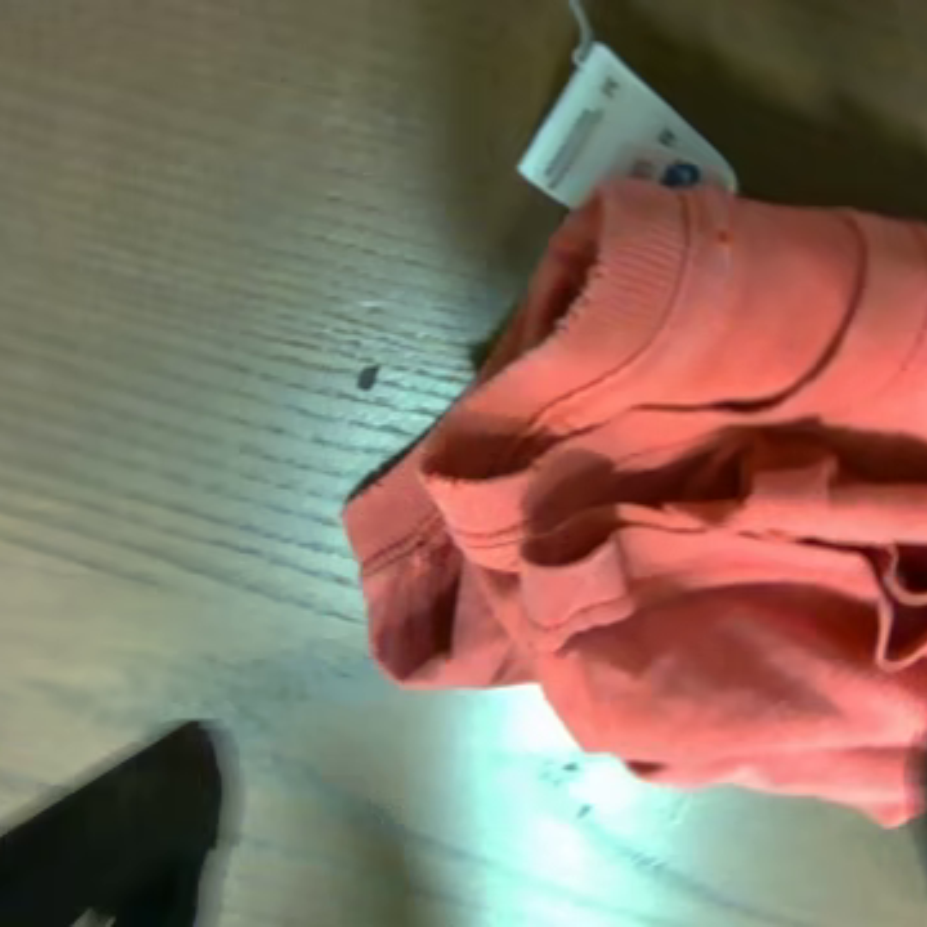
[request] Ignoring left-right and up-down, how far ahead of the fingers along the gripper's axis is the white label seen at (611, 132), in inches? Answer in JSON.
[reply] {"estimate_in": 4.3}
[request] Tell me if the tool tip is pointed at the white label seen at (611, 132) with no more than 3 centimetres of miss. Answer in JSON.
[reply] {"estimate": false}
